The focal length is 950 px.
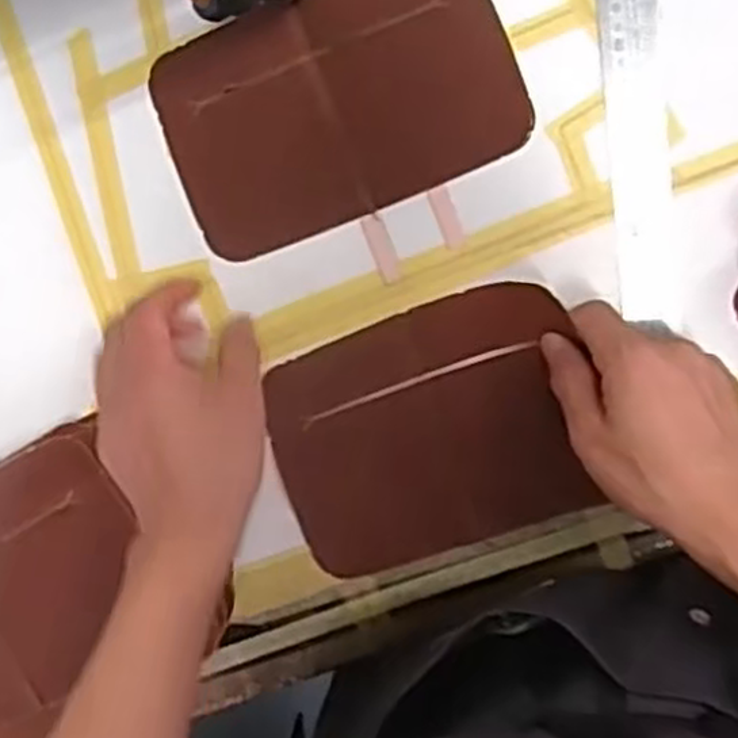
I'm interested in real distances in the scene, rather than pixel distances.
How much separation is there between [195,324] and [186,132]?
112 millimetres

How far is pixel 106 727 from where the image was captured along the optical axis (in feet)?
1.43

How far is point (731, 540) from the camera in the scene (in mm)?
427

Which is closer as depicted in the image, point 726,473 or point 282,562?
point 726,473

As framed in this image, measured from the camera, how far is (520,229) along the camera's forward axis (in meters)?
0.52

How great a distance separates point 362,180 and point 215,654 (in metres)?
0.29

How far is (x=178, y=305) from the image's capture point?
51.1 centimetres

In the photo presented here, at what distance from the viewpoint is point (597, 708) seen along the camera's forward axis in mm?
433

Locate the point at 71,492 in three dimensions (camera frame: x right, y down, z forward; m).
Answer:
(-0.172, 0.069, 0.553)

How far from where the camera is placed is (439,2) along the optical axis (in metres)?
0.51

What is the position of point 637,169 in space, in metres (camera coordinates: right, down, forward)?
(0.144, -0.109, 0.511)

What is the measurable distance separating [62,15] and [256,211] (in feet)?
0.54

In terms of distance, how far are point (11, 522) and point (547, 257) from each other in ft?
1.11

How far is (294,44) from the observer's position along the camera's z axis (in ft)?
1.71

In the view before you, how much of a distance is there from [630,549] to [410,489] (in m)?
0.12

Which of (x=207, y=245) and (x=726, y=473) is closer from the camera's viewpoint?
(x=726, y=473)

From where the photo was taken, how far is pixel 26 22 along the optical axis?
533 mm

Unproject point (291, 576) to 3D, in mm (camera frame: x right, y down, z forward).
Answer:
(-45, 116, 565)

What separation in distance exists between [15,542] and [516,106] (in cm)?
37.4

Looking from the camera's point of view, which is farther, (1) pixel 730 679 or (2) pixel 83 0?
(2) pixel 83 0

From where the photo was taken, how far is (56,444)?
55.3 cm
